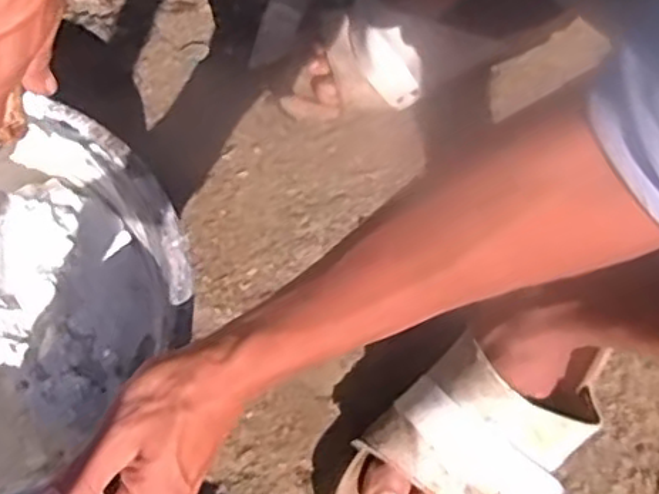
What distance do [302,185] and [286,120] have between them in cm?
6.6

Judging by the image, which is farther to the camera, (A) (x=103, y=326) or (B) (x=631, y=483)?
(B) (x=631, y=483)

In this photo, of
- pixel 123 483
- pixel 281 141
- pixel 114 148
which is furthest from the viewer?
pixel 281 141

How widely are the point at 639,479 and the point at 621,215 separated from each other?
35.1cm

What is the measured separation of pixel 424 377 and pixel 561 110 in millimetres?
271

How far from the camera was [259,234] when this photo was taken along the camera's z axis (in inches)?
25.84

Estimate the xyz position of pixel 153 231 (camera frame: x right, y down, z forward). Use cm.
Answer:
(-10.9, -1.0, 47.9)

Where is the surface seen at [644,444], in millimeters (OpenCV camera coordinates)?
(223, 143, 638)

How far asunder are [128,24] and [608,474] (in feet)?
1.78

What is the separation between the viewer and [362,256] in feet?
1.26

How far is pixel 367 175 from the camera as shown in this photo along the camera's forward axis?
2.277 feet

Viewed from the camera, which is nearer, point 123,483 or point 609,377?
point 123,483

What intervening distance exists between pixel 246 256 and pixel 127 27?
25.9 centimetres

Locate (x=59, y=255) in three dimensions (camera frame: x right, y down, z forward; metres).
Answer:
(-0.171, 0.006, 0.484)

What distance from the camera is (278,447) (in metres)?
0.59

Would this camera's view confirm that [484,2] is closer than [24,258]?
No

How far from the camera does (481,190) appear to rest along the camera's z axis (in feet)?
1.19

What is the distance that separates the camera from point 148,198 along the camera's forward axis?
18.45 inches

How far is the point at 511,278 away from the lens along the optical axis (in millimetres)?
367

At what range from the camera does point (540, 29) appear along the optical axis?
0.68 meters

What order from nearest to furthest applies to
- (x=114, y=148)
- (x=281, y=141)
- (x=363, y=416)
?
(x=114, y=148)
(x=363, y=416)
(x=281, y=141)

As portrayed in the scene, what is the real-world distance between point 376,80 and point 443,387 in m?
0.27

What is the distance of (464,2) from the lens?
2.170 ft
